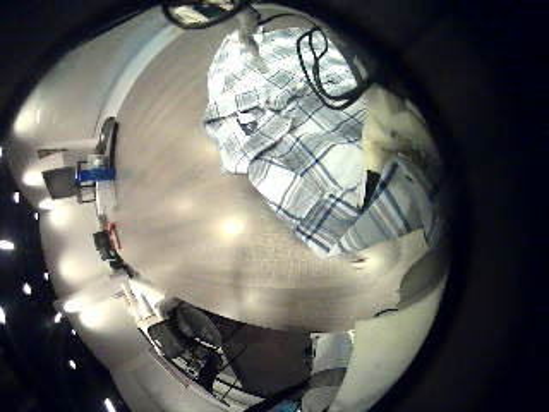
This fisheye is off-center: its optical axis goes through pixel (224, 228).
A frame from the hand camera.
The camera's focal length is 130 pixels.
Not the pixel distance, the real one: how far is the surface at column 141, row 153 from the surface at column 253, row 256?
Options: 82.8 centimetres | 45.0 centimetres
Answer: 45.0 centimetres
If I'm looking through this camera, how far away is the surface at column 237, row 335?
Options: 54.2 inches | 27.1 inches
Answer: 54.2 inches
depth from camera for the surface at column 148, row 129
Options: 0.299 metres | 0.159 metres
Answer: 0.299 metres
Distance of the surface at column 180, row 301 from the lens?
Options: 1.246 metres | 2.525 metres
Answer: 1.246 metres
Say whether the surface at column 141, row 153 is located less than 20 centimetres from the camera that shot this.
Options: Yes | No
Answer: No
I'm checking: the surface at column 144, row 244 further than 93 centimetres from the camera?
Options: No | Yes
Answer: No
